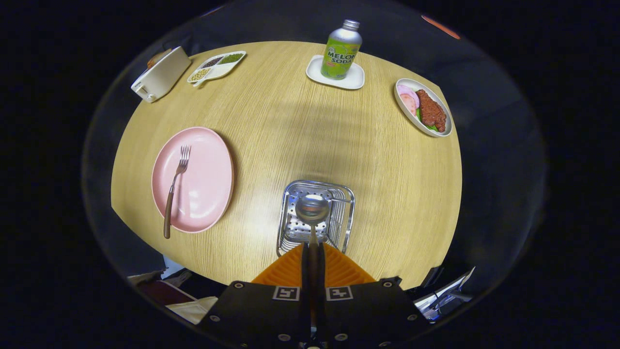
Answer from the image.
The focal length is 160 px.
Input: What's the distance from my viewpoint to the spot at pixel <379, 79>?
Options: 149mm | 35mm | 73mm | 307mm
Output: 307mm
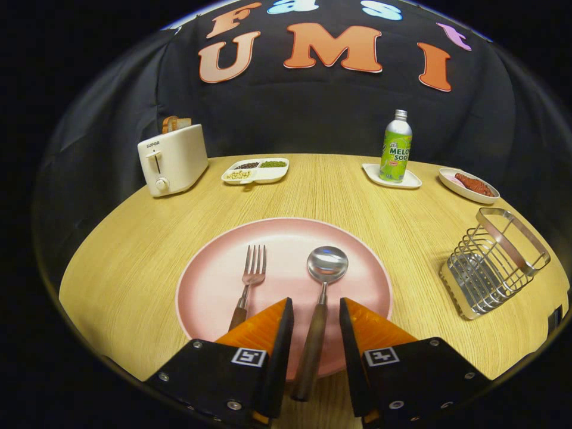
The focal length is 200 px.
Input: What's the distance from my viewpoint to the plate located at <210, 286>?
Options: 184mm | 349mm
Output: 184mm
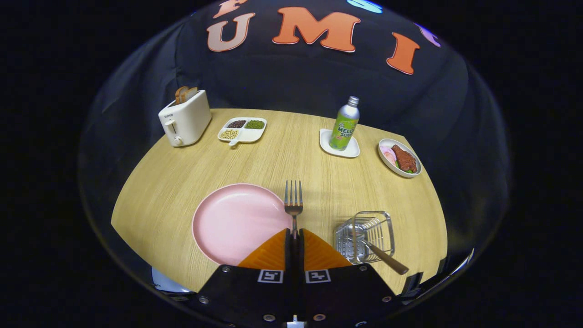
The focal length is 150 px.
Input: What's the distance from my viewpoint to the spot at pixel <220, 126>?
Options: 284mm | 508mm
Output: 508mm
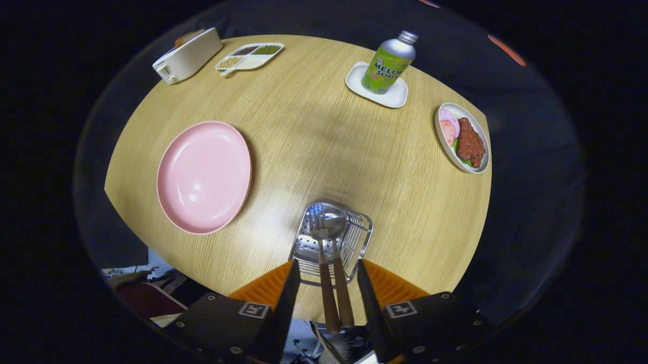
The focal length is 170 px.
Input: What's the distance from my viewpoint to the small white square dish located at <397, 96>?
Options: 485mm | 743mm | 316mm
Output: 316mm
